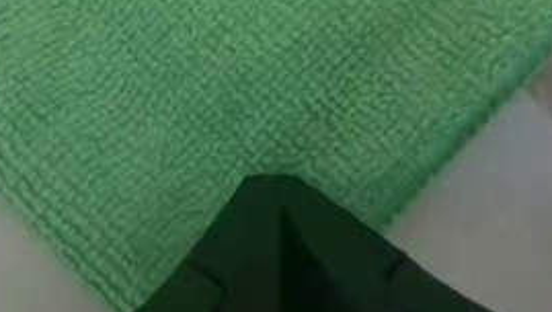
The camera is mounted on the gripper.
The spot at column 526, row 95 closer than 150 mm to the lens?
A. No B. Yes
B. Yes
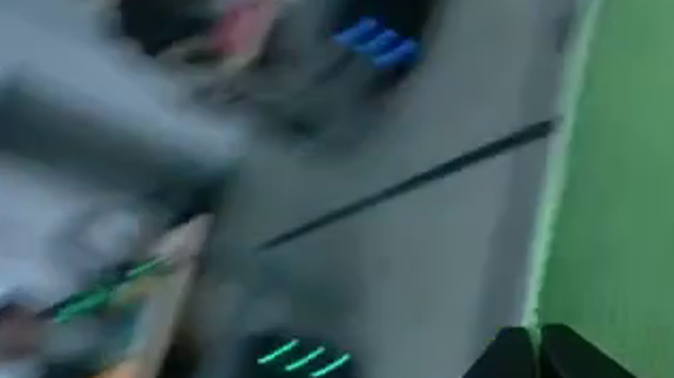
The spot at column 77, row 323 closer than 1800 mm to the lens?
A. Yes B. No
B. No
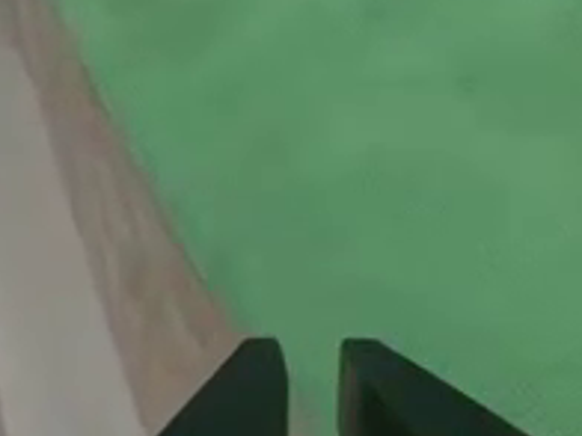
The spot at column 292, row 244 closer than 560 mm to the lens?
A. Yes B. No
A. Yes
